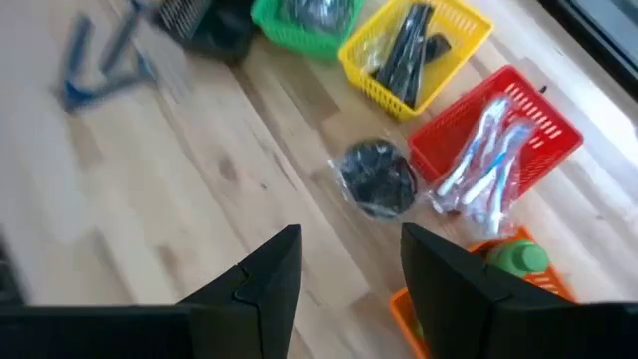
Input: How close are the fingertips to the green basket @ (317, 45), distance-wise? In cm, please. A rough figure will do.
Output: 32 cm
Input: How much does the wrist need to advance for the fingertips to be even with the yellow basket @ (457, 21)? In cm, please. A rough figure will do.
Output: 33 cm
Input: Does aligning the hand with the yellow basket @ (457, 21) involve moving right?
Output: yes
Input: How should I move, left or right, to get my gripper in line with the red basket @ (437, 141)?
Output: right
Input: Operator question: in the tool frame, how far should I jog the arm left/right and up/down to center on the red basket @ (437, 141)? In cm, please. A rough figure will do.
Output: 12 cm right, 4 cm down
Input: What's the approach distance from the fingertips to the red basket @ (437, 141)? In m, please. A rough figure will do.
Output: 0.28 m
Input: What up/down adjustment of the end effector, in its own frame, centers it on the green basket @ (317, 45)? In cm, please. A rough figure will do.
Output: 7 cm up
